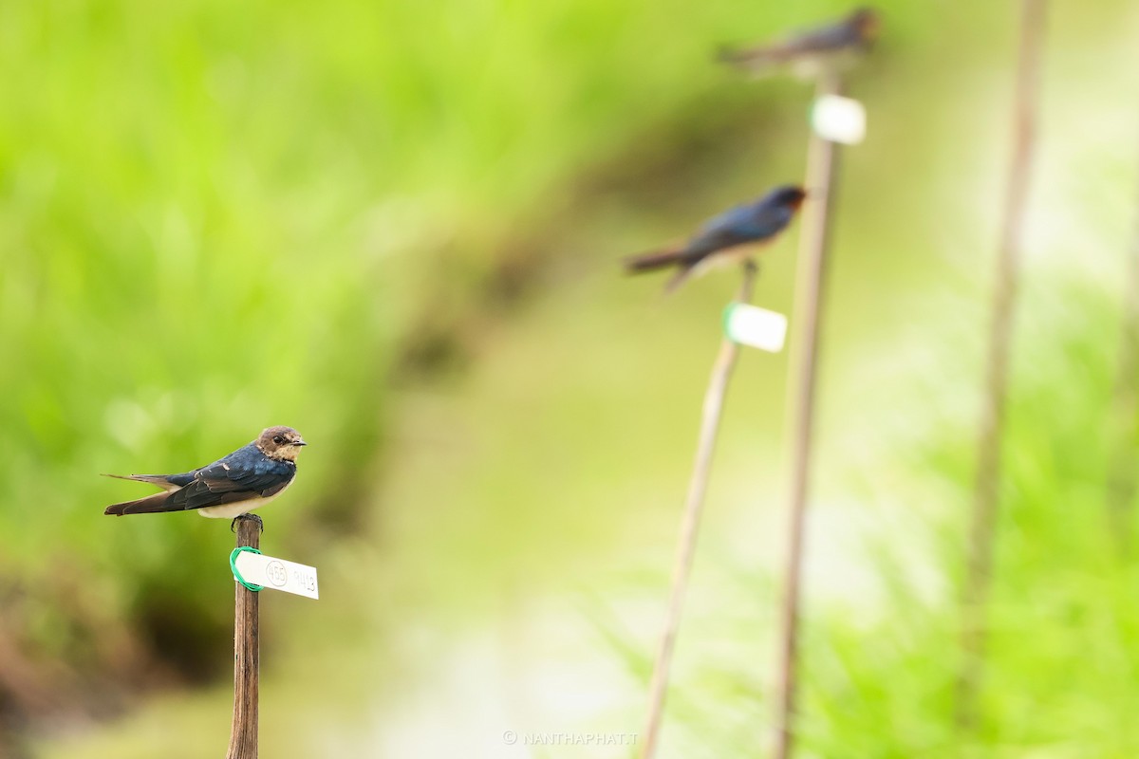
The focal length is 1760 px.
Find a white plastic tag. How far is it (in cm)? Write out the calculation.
Position in the image: (278, 574)
Opposite edges: (235, 561), (317, 586)
Size in the image = √((317 - 235)² + (586 - 561)²) = 86 px
Actual size ≈ 6.0 cm
Depth = focal length × actual size / size in the image = 1760 × 6.0 / 86 = 122.8 cm
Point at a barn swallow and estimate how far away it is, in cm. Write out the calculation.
Position in the image: (223, 479)
Opposite edges: (104, 513), (306, 443)
Size in the image = √((306 - 104)² + (513 - 443)²) = 214 px
Actual size ≈ 15.5 cm
Depth = focal length × actual size / size in the image = 1760 × 15.5 / 214 = 127.5 cm
